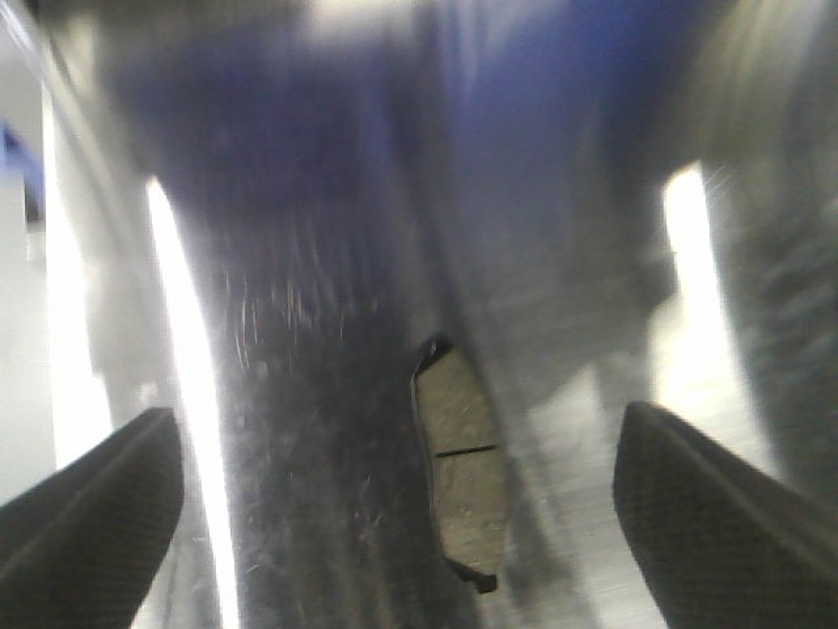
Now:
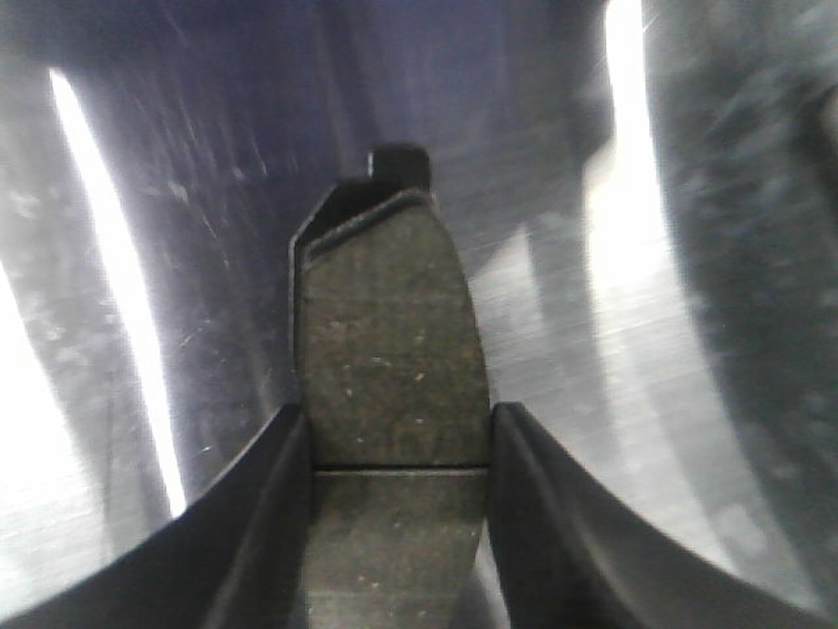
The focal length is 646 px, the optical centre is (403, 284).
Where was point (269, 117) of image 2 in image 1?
[381, 264]
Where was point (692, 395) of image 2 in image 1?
hidden
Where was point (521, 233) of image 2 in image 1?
[593, 369]
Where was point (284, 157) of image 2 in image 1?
[391, 296]
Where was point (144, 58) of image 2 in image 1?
[288, 216]
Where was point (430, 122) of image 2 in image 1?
[513, 273]
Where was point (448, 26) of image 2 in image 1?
[529, 198]
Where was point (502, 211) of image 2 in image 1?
[575, 350]
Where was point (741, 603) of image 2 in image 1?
on the gripper
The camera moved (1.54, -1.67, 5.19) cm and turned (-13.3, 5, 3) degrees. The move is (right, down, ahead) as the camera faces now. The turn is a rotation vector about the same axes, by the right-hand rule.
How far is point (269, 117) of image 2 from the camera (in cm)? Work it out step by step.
Match in image 1: (381, 264)
Lens distortion: small
With the camera's turn undone = (381, 264) rotated by (13.3, -5, -3) degrees = (317, 112)
Disparity in x = 317 - 269 = 48 px
Pixels from centre = 317 - 403 = -86 px
Depth = (focal length × move right - pixels from centre × move ahead) / disparity = (646 × 1.54 - (-86) × 5.19) / 48 = (994.84 - (-446.34)) / 48 = 1441.18 / 48 = 30.0 cm
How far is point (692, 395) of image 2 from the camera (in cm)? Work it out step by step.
Match in image 1: hidden, so can't triangulate
Depth ≈ 29.9 cm
